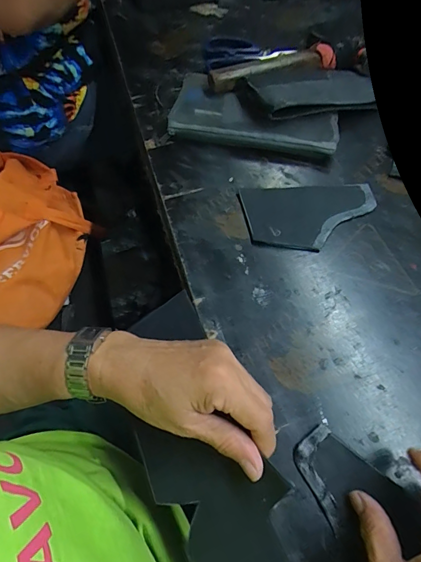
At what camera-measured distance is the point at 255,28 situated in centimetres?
54.8

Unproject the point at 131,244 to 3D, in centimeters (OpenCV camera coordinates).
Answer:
(-27.3, -12.5, 124.6)

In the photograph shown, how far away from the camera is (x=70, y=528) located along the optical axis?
0.690ft

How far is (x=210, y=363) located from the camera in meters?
0.241

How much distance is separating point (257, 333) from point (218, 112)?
277mm

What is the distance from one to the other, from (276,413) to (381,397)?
0.092 m

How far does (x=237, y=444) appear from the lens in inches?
9.61

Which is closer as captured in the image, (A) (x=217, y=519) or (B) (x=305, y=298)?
(A) (x=217, y=519)

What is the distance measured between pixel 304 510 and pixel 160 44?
1.952 ft

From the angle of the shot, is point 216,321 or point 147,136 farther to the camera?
point 147,136

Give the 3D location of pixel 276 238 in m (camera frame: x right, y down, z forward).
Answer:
(0.070, -0.045, 0.379)

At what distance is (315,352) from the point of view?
1.074ft

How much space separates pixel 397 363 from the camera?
323 millimetres

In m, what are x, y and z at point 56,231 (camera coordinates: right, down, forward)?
(-0.252, -0.081, 0.589)

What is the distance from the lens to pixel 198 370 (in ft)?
0.787

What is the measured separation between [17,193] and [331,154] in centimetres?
48.4

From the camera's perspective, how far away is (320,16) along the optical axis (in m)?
0.547

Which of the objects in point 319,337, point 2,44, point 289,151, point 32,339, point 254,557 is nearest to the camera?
point 254,557

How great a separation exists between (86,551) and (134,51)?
0.592 m

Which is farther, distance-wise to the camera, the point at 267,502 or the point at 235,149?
the point at 235,149

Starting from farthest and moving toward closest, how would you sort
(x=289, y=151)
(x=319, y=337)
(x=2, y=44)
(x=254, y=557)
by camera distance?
1. (x=2, y=44)
2. (x=289, y=151)
3. (x=319, y=337)
4. (x=254, y=557)

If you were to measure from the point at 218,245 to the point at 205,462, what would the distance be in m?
0.206

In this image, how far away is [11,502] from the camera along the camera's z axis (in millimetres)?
186
